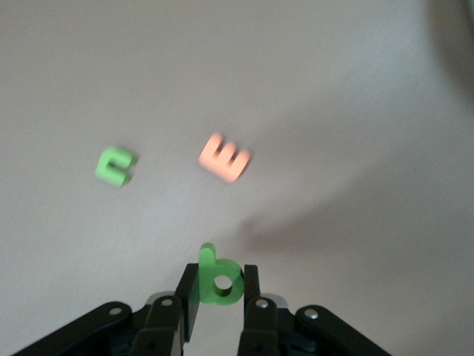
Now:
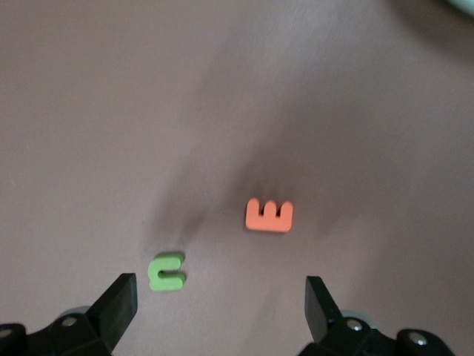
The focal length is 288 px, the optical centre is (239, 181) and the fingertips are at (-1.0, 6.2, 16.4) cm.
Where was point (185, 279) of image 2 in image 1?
[129, 180]
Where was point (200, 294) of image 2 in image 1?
[134, 199]
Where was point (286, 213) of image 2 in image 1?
[238, 163]
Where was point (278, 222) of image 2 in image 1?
[227, 171]
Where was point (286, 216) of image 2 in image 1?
[237, 168]
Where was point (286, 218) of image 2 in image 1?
[236, 170]
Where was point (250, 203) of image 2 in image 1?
[213, 137]
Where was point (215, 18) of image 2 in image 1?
out of view
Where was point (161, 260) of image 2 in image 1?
[115, 152]
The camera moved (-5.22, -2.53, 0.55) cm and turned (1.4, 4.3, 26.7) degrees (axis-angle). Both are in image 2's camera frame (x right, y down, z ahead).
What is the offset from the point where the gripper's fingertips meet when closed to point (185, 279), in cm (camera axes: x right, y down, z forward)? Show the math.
In image 1: (129, 180)
Lens distortion: small
Without the rotation = (129, 180) rotated by (-1.4, -4.3, -26.7) degrees = (117, 243)
Parallax in x = 117 − 185 = -68 px
Pixels from centre = 117 − 239 = -122 px
Depth = (focal length × move right − pixels from centre × move ahead) ÷ parallax = (288 × (-5.22) − (-122) × 0.55) ÷ (-68) = (-1503.36 − (-67.1)) ÷ (-68) = -1436.26 ÷ (-68) = 21.1 cm
Right of the camera = (x − centre x) × depth ÷ focal length = (185 − 239) × 21.1 ÷ 288 = -4.0 cm
Down from the camera = (y − centre y) × depth ÷ focal length = (279 − 181) × 21.1 ÷ 288 = 7.2 cm
Offset = (right, down, depth) − fingertips = (-4.0, 7.2, 21.1) − (-1.0, 6.2, 16.4) = (-3.0, 1.0, 4.7) cm
Would the fingertips close on that exact spot? no
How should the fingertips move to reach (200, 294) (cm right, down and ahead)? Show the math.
In image 1: (134, 199)
Lens distortion: small
Without the rotation = (134, 199) rotated by (-1.4, -4.3, -26.7) degrees = (131, 258)
Parallax in x = 131 − 200 = -69 px
Pixels from centre = 131 − 239 = -108 px
Depth = (focal length × move right − pixels from centre × move ahead) ÷ parallax = (288 × (-5.22) − (-108) × 0.55) ÷ (-69) = (-1503.36 − (-59.4)) ÷ (-69) = -1443.96 ÷ (-69) = 20.9 cm
Right of the camera = (x − centre x) × depth ÷ focal length = (200 − 239) × 20.9 ÷ 288 = -2.8 cm
Down from the camera = (y − centre y) × depth ÷ focal length = (294 − 181) × 20.9 ÷ 288 = 8.2 cm
Offset = (right, down, depth) − fingertips = (-2.8, 8.2, 20.9) − (-1.0, 6.2, 16.4) = (-1.8, 2.0, 4.5) cm
Would the fingertips close on that exact spot? no
